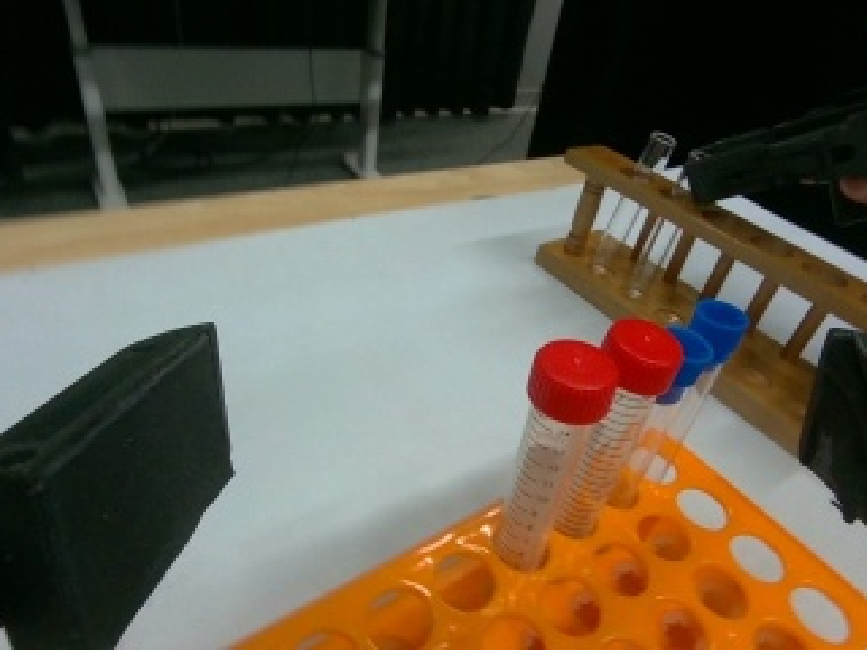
Query: How wide is the red cap @ <570, 385> where the fingers would close on it? Round it.
Result: 0.02 m
Query: The wooden test-tube rack — depth? Round it.
Result: 0.33 m
Query: Depth to the blue cap @ <719, 320>, please. Round it.
Result: 0.18 m
